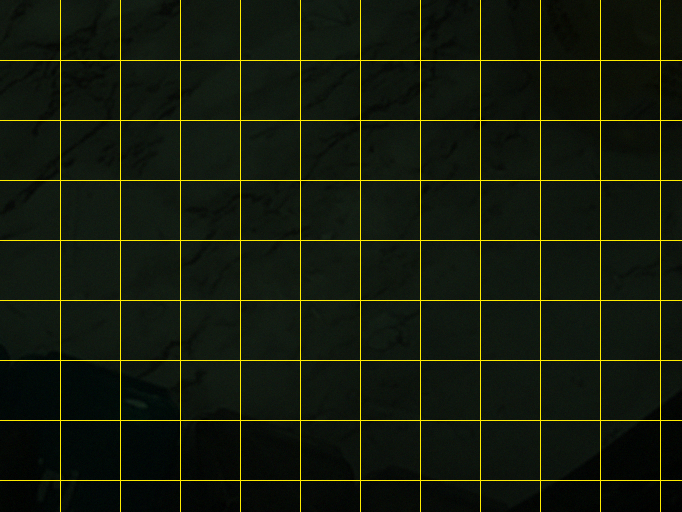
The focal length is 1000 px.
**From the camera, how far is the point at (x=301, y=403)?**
About 0.182 m

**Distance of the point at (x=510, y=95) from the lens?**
About 0.214 m

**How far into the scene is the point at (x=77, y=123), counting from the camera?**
About 0.188 m

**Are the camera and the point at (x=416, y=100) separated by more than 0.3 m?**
No

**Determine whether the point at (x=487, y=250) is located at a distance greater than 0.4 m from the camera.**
No

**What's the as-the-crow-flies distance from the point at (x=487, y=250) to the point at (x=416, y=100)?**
About 0.034 m

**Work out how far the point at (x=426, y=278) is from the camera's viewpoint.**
About 0.196 m

